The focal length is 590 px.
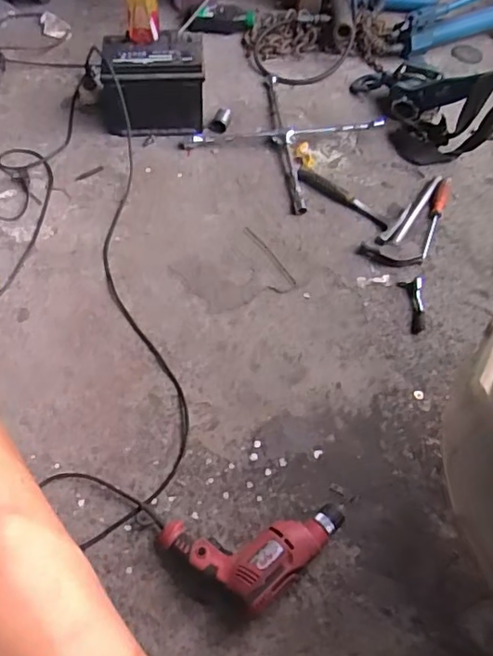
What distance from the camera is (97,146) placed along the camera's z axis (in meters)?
1.491

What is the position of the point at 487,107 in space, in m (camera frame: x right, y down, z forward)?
(0.535, -0.490, 1.324)

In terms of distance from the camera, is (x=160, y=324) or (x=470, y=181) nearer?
(x=160, y=324)

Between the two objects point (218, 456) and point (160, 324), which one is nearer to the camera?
point (218, 456)

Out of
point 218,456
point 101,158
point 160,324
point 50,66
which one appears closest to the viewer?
point 218,456

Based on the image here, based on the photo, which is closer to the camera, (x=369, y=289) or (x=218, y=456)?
(x=218, y=456)

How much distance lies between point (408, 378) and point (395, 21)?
110.4cm

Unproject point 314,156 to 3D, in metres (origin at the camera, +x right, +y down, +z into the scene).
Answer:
(0.169, -0.430, 1.480)

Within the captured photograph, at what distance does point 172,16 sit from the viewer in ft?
6.148

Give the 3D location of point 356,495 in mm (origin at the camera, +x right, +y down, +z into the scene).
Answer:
(184, 281, 1006)

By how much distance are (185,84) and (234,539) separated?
3.346 ft

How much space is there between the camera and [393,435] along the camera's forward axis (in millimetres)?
1077

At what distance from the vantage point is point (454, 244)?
4.398 feet

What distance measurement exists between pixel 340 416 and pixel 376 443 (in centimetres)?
8.1

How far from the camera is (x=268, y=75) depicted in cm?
161.3

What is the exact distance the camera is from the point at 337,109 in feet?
5.272

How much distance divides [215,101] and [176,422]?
0.941 metres

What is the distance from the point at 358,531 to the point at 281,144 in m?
0.941

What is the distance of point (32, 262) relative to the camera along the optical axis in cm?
125.2

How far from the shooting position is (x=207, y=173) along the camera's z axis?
1.444m

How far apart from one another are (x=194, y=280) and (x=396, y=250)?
447mm

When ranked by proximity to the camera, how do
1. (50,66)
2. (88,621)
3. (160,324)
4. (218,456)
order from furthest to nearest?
1. (50,66)
2. (160,324)
3. (218,456)
4. (88,621)

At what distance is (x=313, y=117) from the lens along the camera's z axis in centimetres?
159.9
